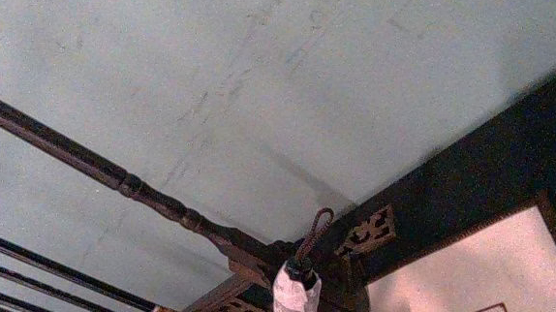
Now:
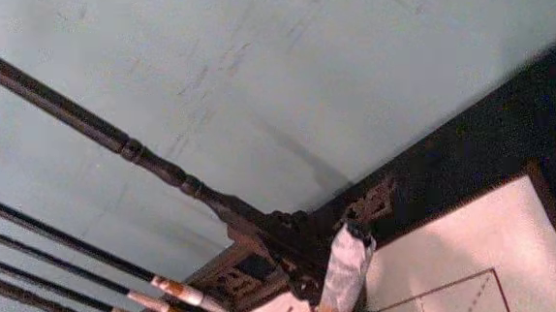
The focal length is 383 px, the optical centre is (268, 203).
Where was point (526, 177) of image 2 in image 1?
[535, 208]
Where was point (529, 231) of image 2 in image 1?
[539, 265]
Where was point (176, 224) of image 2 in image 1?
[178, 245]
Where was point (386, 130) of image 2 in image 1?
[389, 153]
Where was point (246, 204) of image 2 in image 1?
[247, 236]
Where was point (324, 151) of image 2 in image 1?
[326, 174]
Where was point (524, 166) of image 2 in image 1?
[533, 196]
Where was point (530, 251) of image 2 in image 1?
[541, 286]
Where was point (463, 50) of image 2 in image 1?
[467, 75]
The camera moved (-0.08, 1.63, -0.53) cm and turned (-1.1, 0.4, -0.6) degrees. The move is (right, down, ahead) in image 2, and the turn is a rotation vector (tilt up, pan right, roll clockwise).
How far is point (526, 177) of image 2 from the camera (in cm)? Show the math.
In image 1: (535, 208)
Lens distortion: small
With the camera's turn undone = (535, 208) rotated by (1.1, -0.4, 0.6) degrees = (531, 203)
Parallax in y = 203 - 177 = 26 px
Pixels from centre = 203 - 203 = 0 px
Depth = (focal length * move down - pixels from centre * move ahead) / parallax = (383 * 1.63 - 0 * (-0.53)) / 26 = (624.29 - 0) / 26 = 624.29 / 26 = 24.0 cm
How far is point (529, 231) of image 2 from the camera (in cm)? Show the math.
In image 1: (539, 265)
Lens distortion: small
With the camera's turn undone = (539, 265) rotated by (1.1, -0.4, 0.6) degrees = (534, 260)
Parallax in y = 260 - 231 = 29 px
Pixels from centre = 260 - 203 = 57 px
Depth = (focal length * move down - pixels from centre * move ahead) / parallax = (383 * 1.63 - 57 * (-0.53)) / 29 = (624.29 - (-30.21)) / 29 = 654.5 / 29 = 22.6 cm
